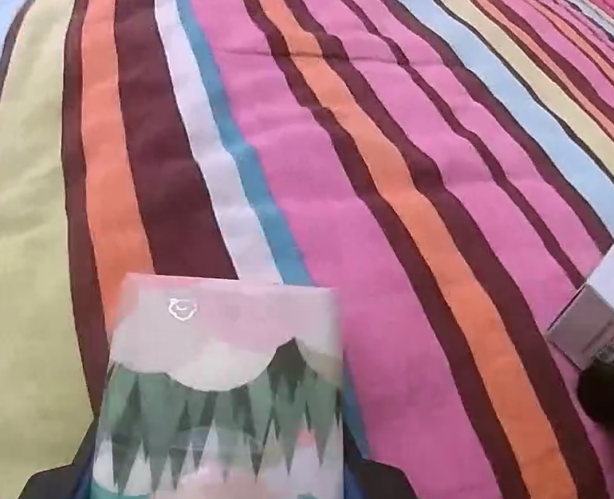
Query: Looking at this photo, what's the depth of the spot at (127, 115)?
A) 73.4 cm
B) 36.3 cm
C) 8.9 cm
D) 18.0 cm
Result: D
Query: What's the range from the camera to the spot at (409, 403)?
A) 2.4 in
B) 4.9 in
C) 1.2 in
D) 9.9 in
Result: B
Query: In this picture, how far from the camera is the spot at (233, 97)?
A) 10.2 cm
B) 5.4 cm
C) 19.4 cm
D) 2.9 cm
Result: C
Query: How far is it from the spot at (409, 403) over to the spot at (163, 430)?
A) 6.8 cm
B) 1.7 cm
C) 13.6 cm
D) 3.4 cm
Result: A
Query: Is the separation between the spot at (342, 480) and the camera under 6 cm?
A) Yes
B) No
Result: B
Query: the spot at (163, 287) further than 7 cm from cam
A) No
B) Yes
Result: B
